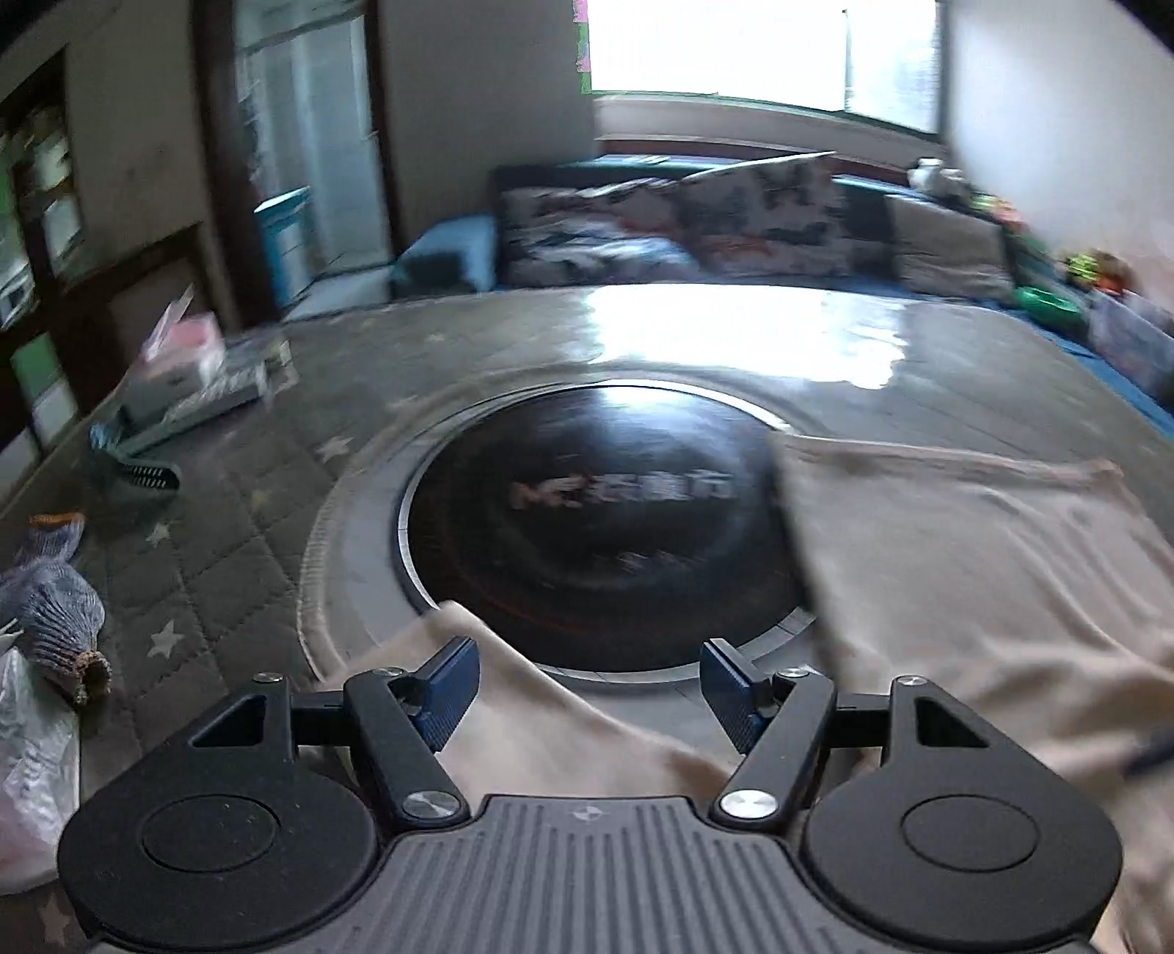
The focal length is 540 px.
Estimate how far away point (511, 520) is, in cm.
25.9
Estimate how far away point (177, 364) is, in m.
0.343
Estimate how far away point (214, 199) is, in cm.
158.1
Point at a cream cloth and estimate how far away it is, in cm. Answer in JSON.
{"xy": [1021, 584], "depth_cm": 19.9}
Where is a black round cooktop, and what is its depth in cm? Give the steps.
Location: (609, 525)
Edges: (410, 564), (774, 499)
Span in the image = √((774 − 410)² + (564 − 499)²) = 370 px
Physical span ≈ 17.9 cm
Distance = focal length × physical span ÷ span in the image = 540 × 17.9 ÷ 370 = 26.1 cm
